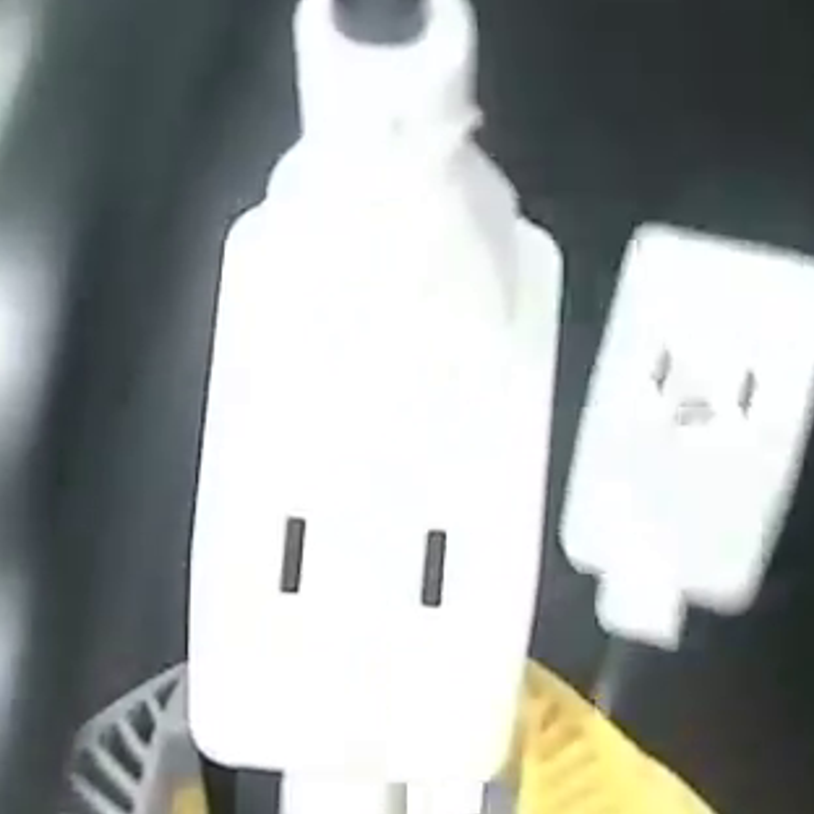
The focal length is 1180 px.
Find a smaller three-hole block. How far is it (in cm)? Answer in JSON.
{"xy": [697, 431], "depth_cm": 16.7}
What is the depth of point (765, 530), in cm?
16.7
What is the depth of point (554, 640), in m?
0.188
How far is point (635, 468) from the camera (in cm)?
16.8
